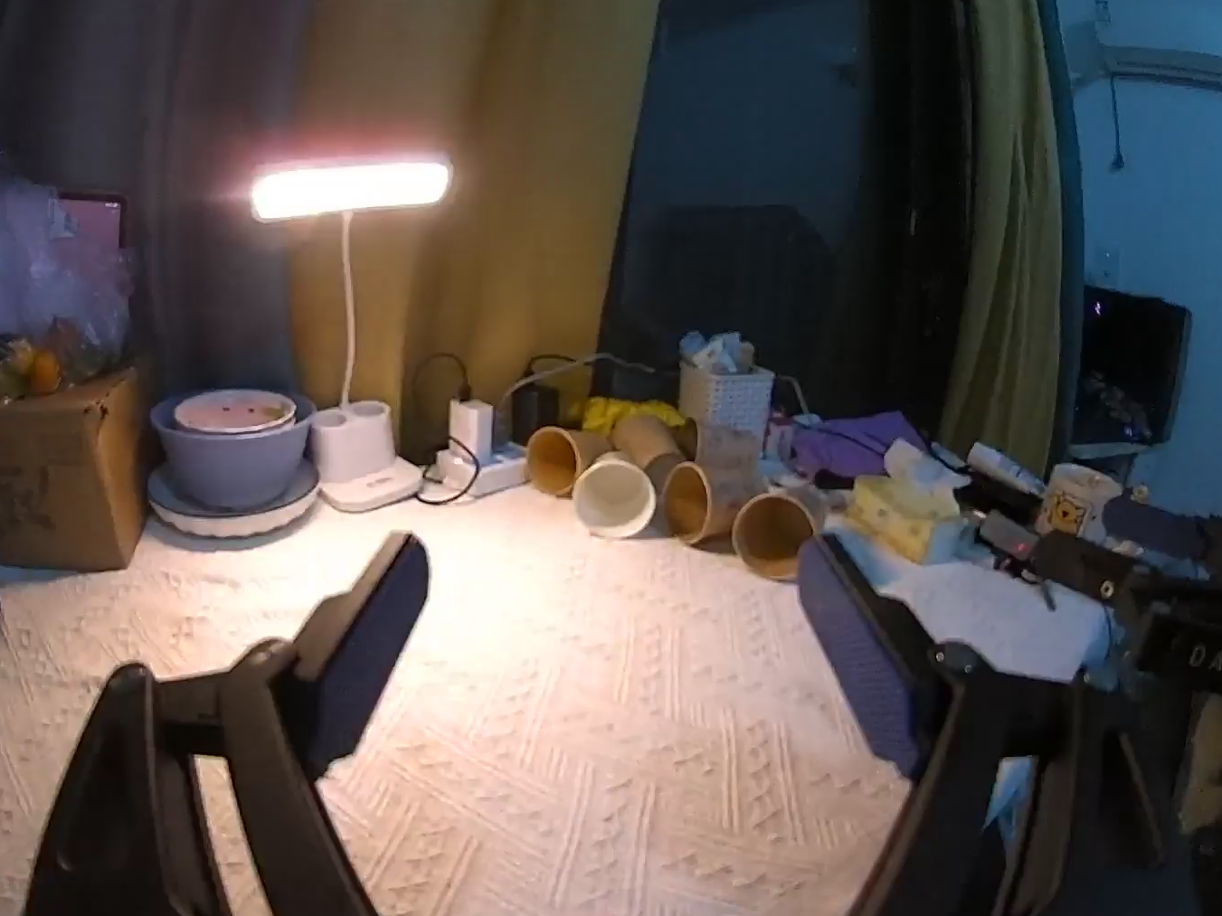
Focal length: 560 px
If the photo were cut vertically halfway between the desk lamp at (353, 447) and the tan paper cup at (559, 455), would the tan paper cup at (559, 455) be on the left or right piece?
Right.

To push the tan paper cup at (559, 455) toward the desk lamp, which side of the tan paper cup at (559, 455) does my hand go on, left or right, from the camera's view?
Right.

